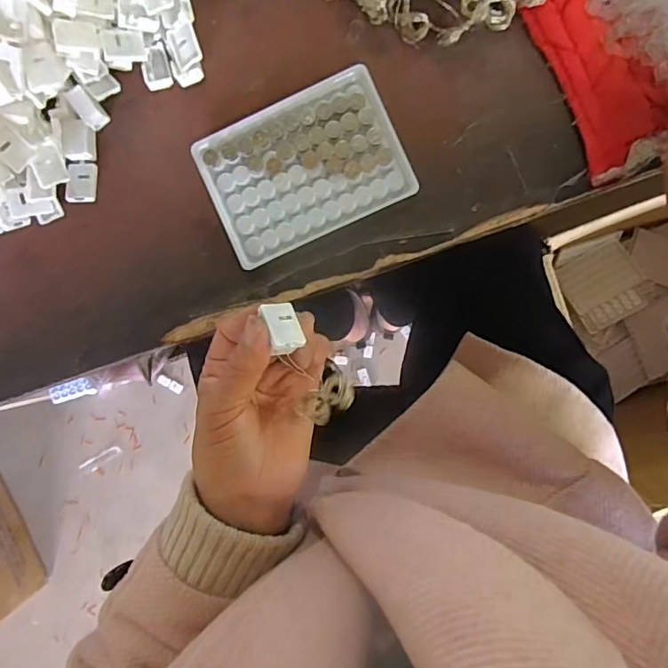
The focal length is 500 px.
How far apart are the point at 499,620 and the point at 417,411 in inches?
8.26

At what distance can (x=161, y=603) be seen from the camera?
0.297m

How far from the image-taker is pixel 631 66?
32.5 cm

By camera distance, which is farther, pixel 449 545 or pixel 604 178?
pixel 604 178

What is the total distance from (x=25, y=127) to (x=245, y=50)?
0.504ft

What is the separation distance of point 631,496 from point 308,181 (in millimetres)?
338

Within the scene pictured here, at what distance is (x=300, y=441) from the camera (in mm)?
302

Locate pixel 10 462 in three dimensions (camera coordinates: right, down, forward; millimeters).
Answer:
(-716, 284, 1112)

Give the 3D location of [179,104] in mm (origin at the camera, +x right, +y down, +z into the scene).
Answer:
(-106, -159, 347)

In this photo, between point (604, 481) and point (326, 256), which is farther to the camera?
point (604, 481)

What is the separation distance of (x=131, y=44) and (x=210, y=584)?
349mm

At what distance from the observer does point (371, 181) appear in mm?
340

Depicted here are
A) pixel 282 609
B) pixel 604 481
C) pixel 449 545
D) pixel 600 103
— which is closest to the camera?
pixel 449 545

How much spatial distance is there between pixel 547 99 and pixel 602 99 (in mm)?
34

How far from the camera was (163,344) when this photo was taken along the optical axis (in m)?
0.353

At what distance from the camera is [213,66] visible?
348 mm

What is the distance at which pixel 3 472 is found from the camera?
3.596 feet

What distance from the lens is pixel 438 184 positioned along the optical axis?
0.338m

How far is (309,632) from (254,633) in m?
0.029

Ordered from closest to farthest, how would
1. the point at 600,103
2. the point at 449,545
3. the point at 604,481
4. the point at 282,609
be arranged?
the point at 449,545 → the point at 282,609 → the point at 600,103 → the point at 604,481

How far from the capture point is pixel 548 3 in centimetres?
32.7

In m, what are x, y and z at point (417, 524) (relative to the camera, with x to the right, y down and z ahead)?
(0.040, 0.091, 0.240)
